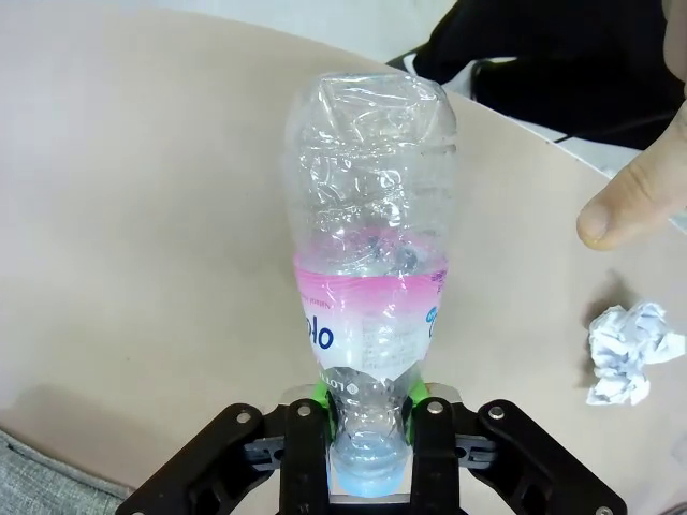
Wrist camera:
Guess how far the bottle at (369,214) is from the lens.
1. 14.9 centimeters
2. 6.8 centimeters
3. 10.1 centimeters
3
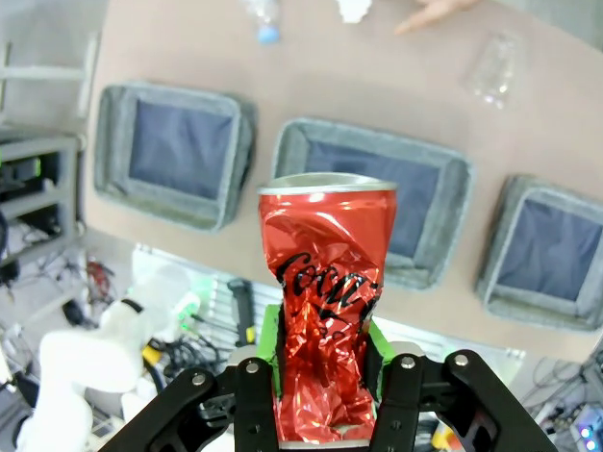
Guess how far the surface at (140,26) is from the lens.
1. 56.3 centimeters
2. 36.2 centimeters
1
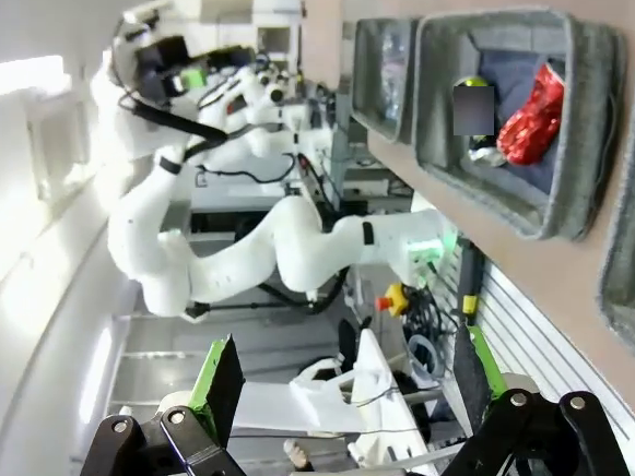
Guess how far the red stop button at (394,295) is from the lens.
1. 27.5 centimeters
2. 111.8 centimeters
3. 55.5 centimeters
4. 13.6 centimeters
2
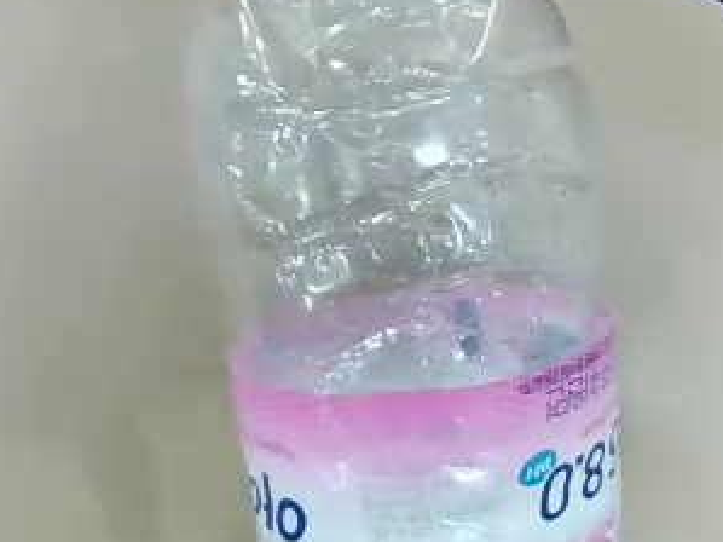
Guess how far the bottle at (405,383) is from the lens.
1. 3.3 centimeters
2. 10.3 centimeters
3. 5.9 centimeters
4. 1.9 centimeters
2
